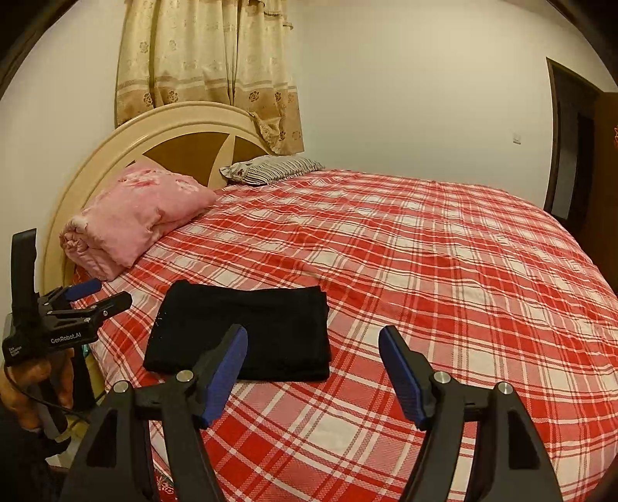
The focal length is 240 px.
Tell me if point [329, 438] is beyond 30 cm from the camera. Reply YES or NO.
NO
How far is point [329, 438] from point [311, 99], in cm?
Around 242.9 cm, point to point.
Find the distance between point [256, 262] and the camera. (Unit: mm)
About 533 mm from the camera.
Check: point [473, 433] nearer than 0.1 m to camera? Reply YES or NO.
NO
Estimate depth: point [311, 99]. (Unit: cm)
Estimated at 187.0 cm.
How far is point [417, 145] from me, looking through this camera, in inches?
I'd estimate 72.4 in.
